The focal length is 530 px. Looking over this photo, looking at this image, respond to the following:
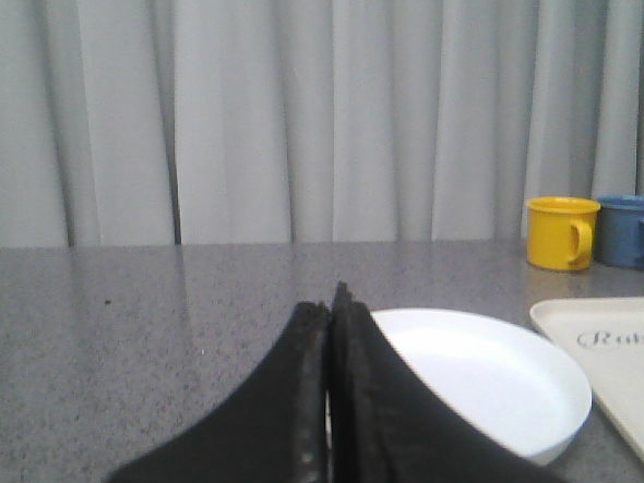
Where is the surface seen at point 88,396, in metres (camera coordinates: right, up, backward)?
(-0.155, -0.103, -0.368)

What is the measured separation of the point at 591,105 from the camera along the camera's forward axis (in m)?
0.682

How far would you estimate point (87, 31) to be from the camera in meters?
0.659

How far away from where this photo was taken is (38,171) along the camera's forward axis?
707mm

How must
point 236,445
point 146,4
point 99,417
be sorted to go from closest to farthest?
point 236,445
point 99,417
point 146,4

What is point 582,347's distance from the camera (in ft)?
1.335

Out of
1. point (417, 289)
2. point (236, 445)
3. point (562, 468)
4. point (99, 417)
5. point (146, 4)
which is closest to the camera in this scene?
point (236, 445)

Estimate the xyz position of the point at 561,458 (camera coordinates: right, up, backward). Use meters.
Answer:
(0.127, -0.115, -0.289)

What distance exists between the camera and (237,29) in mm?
658

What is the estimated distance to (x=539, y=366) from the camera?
14.35 inches

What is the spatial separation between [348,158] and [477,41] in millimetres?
215

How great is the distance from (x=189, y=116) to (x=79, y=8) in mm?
179

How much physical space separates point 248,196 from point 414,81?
0.265 metres

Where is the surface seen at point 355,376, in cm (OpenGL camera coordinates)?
(0.5, -2.2, -8.7)

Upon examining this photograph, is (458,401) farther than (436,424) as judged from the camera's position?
Yes

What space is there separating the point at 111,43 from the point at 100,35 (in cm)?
1.5

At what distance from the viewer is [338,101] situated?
68.1 centimetres

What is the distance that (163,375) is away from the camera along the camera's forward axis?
1.286ft

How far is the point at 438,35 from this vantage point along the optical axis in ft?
2.190

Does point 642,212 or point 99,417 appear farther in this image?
point 642,212

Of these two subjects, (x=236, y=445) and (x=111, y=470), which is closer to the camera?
(x=236, y=445)

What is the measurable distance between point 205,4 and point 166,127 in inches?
6.45

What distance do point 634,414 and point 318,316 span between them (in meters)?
0.290
